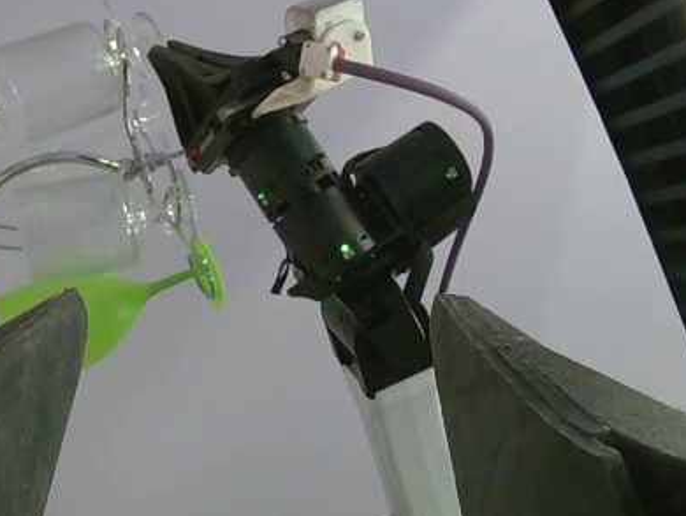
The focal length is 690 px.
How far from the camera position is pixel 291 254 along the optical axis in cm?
44.4

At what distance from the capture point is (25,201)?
44.9 cm

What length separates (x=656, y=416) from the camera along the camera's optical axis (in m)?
0.085

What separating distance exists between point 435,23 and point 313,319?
43.2cm

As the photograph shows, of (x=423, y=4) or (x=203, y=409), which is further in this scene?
(x=423, y=4)

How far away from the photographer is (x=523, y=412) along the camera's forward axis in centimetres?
9.6

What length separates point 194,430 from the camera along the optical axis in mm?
844

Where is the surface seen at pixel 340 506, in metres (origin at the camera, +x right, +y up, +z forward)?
(-0.005, -0.308, 0.874)

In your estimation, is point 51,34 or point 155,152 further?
point 155,152

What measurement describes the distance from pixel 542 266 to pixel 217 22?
0.539 m

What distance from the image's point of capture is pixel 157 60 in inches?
18.46

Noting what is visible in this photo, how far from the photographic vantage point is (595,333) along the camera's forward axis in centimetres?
94.3

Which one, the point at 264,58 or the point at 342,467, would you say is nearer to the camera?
the point at 264,58

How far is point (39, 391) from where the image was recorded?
0.117 meters

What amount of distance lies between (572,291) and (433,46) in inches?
14.81

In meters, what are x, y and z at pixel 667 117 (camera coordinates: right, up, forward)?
(1.069, 0.467, 2.329)

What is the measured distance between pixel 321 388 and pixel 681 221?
6.622ft

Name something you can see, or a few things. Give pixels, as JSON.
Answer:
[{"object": "green glass", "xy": [102, 319]}]
